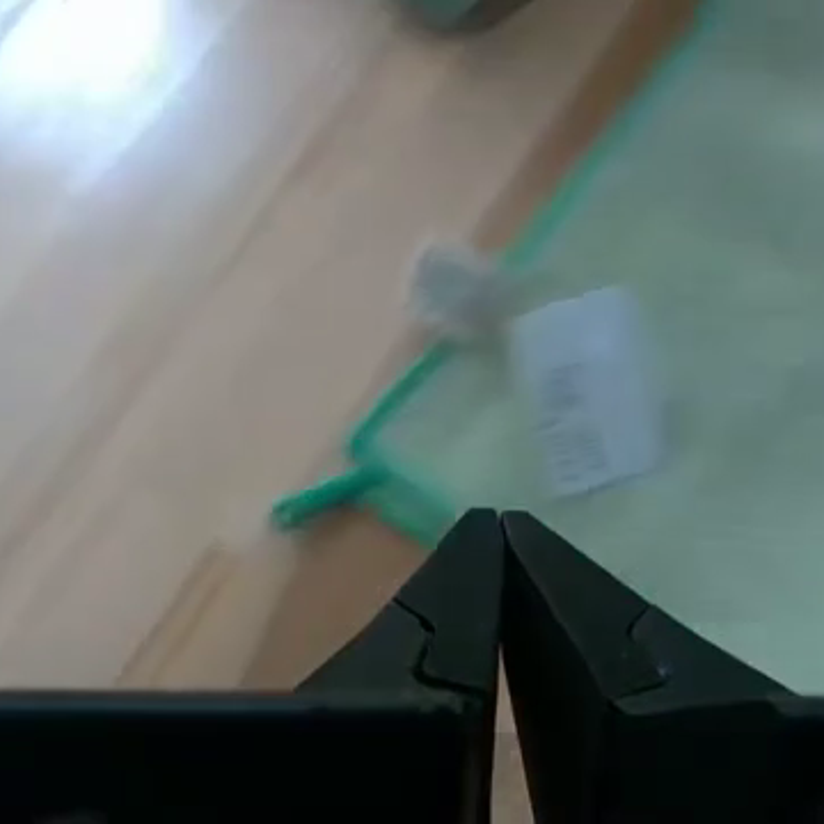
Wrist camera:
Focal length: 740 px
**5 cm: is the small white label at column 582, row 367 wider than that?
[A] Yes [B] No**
B

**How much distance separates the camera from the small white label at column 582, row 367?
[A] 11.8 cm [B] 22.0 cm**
B

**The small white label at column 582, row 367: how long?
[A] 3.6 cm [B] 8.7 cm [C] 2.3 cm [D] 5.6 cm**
D

